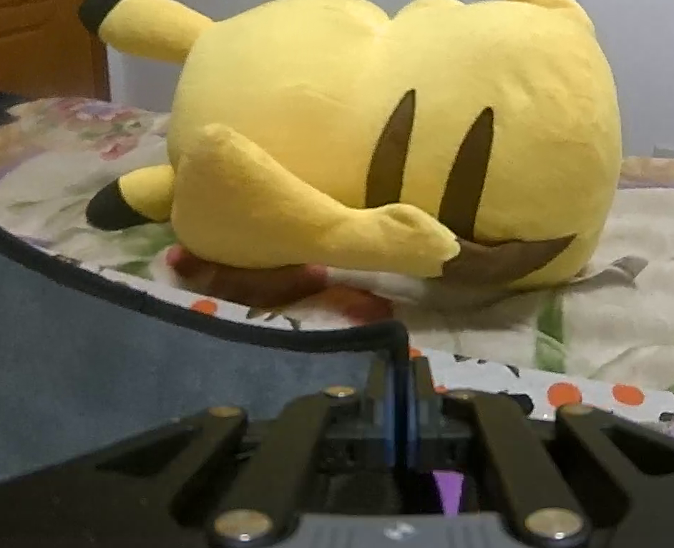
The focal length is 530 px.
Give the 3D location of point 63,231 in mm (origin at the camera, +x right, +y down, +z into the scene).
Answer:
(-295, -41, 512)

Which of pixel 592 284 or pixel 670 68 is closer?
pixel 592 284

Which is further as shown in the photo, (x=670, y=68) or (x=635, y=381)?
(x=670, y=68)

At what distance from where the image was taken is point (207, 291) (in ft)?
1.355

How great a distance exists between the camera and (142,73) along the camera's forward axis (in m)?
1.698

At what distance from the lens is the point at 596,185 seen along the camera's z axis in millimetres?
332

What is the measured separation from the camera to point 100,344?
18.6 cm

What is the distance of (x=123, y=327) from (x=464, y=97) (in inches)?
10.37

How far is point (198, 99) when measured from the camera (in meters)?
0.395

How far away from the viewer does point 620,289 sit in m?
0.399

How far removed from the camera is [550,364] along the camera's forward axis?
0.344m

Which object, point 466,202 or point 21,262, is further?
point 466,202

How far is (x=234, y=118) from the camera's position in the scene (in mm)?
379

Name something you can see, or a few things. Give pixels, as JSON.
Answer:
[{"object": "towel", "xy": [41, 383]}]

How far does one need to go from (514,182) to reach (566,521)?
0.306 metres

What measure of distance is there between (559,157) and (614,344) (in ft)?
0.466

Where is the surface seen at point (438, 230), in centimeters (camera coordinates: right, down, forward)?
(6.6, -2.8, 33.7)

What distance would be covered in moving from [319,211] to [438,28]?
0.173 meters
